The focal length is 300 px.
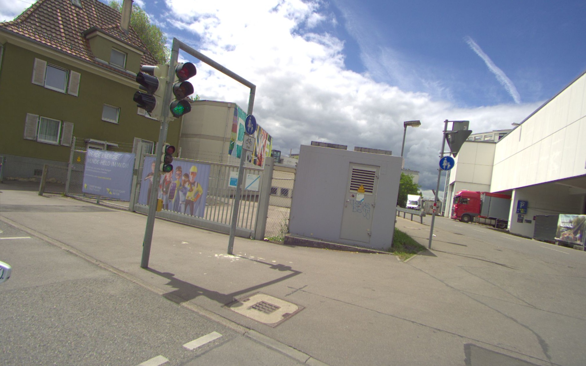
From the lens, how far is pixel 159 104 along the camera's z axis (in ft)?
15.2

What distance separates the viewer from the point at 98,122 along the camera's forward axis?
1793cm

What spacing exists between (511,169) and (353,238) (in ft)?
112

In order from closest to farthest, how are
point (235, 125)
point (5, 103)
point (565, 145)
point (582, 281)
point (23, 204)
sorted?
1. point (582, 281)
2. point (23, 204)
3. point (5, 103)
4. point (565, 145)
5. point (235, 125)

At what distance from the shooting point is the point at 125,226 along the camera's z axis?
8.07 meters

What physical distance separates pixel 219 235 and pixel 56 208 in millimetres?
5402

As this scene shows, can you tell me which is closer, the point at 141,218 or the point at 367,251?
the point at 367,251

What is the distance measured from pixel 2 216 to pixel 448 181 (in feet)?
200

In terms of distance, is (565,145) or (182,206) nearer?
(182,206)

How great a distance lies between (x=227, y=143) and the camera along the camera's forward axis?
35.1 meters

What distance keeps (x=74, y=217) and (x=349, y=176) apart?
25.7ft

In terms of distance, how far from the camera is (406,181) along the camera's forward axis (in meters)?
77.1

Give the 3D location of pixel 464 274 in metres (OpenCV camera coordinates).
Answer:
(3.68, 1.75, 6.53)

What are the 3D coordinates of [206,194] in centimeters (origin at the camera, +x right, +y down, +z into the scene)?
(-279, 9, 959)

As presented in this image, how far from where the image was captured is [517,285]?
608 cm

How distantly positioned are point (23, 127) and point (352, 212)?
17113 millimetres

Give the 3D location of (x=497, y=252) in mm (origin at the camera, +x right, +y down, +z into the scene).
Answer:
(6653, 1921, 9844)

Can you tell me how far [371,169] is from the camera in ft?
28.8

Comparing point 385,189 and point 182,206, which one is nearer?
point 385,189

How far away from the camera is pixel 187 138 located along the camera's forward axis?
3696 centimetres

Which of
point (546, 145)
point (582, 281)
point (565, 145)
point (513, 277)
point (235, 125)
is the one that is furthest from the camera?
point (235, 125)

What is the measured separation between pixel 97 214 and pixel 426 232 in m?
12.5

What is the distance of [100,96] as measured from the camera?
58.8 feet
